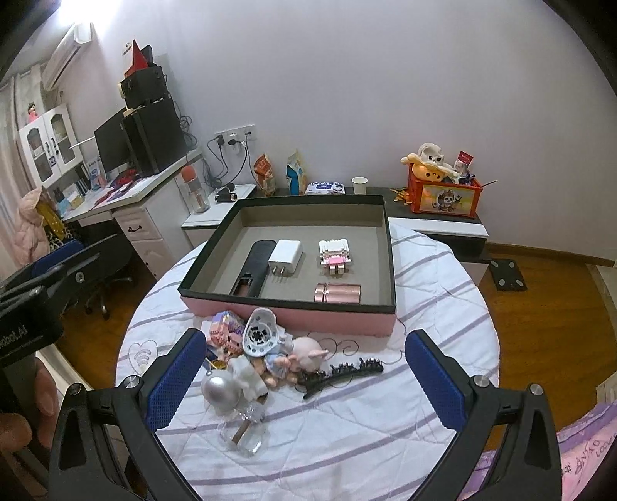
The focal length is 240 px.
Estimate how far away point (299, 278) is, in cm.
35.1
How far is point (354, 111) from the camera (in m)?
0.916
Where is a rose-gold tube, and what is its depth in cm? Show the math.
Position in the image: (338, 294)
Edge pixels: (314, 292), (360, 295)
Span in the image = sqrt((360 - 314)^2 + (295 - 292)^2) = 46 px
Physical span: about 5.2 cm
Distance = focal length * physical span / span in the image = 240 * 5.2 / 46 = 27.1 cm
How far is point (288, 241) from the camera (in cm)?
37.9
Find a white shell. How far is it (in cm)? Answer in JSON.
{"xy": [259, 332], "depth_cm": 26.5}
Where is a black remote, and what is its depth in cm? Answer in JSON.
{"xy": [253, 266], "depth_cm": 36.7}
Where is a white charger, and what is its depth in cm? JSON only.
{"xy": [284, 256], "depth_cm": 35.6}
